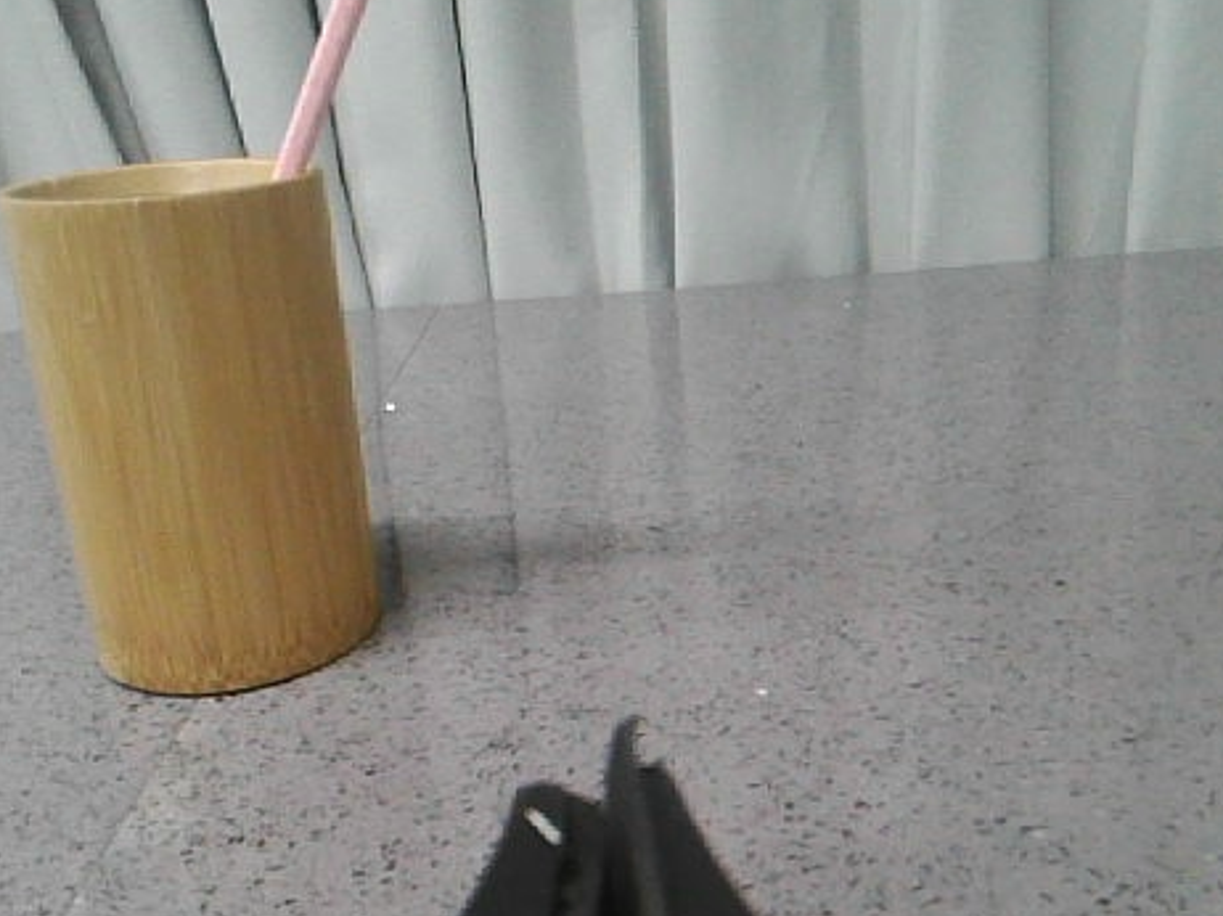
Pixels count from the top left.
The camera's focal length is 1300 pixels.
Question: I need the width of the holder.
1) 3.8 centimetres
2) 7.7 centimetres
3) 1.9 centimetres
Answer: 2)

Question: Could you estimate how far the chopstick is from the camera?
1) 17.2 centimetres
2) 32.2 centimetres
3) 9.2 centimetres
4) 60.4 centimetres
Answer: 2)

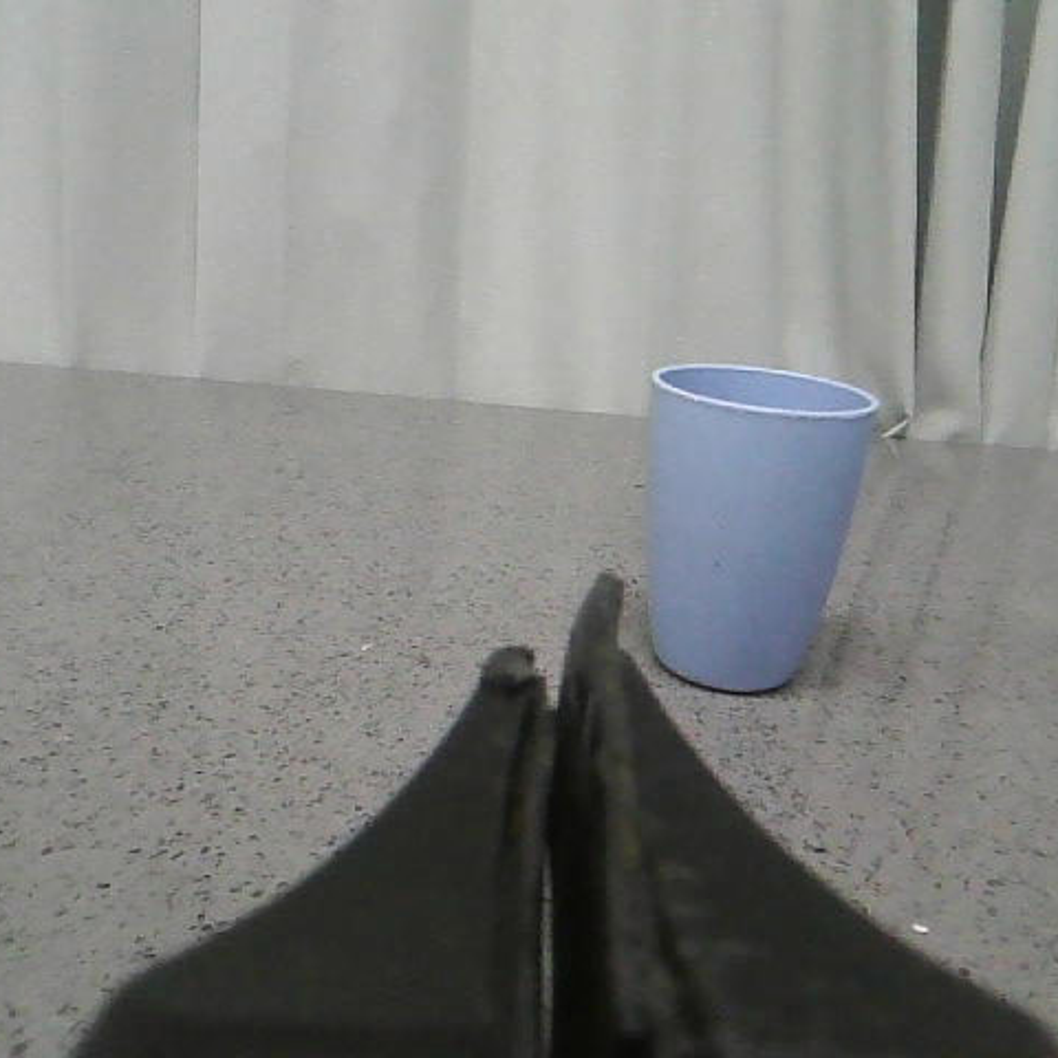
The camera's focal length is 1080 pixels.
Question: I need the width of the matte light-blue tapered cup.
1) 3.9 centimetres
2) 6.8 centimetres
Answer: 2)

Question: Could you estimate how far the matte light-blue tapered cup is from the camera?
1) 53.5 centimetres
2) 35.5 centimetres
Answer: 2)

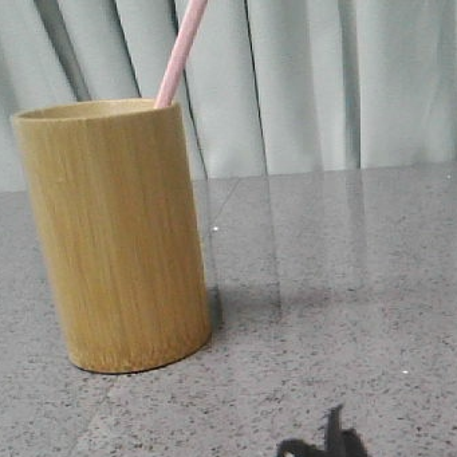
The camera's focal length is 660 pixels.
Question: I need the width of the tall tan bamboo cylinder holder.
1) 7.7 centimetres
2) 16.6 centimetres
Answer: 1)

Question: Could you estimate how far the tall tan bamboo cylinder holder is from the camera?
1) 146.2 centimetres
2) 31.9 centimetres
3) 53.0 centimetres
4) 88.0 centimetres
Answer: 2)

